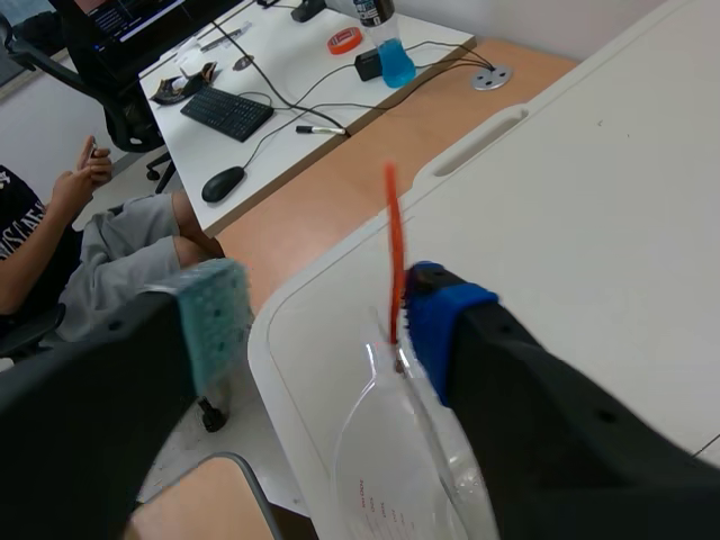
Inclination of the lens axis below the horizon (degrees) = 48
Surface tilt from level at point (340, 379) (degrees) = 0
